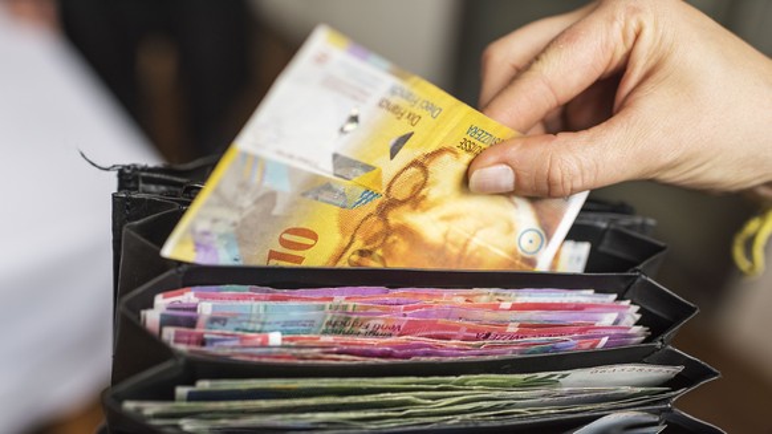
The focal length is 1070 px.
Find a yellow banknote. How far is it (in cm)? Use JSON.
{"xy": [361, 178], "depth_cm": 29.3}
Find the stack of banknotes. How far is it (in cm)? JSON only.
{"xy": [387, 321], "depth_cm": 28.8}
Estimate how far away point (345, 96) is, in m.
0.277
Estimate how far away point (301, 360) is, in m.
0.272
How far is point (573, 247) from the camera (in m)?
0.339
